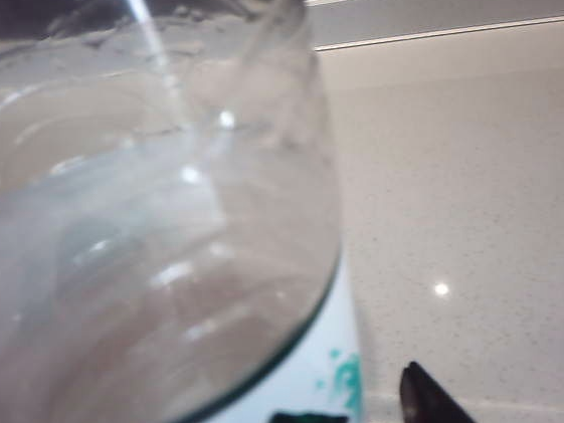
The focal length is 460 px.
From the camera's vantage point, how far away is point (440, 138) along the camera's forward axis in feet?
1.12

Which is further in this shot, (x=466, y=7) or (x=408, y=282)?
(x=466, y=7)

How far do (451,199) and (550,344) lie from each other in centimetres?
10.8

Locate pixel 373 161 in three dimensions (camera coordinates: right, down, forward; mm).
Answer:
(66, -36, 331)

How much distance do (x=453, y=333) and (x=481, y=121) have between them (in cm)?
20.8

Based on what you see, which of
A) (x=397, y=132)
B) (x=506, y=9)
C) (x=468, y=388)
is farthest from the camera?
(x=506, y=9)

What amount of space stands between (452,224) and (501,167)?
0.225 ft

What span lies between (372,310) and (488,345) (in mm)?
51

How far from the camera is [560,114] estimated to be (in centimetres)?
33.9

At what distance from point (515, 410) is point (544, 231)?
10.9 cm

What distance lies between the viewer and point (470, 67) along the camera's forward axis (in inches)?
17.30

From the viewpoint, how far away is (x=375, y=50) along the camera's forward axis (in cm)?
53.4

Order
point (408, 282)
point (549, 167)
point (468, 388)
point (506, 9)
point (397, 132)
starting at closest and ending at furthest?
point (468, 388)
point (408, 282)
point (549, 167)
point (397, 132)
point (506, 9)

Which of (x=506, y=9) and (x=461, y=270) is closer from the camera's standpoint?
(x=461, y=270)

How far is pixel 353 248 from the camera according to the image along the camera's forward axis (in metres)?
0.26

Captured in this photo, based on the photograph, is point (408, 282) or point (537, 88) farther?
point (537, 88)

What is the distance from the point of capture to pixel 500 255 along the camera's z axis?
9.21 inches

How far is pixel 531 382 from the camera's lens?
0.583 ft

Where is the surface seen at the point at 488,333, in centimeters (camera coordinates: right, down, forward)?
(8.8, 5.2, 19.9)

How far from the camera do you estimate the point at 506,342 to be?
19.3cm

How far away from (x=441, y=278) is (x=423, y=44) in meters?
0.38

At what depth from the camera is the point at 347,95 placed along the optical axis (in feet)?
1.43

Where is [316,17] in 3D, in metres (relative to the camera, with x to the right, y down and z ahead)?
(0.040, -0.227, 0.530)
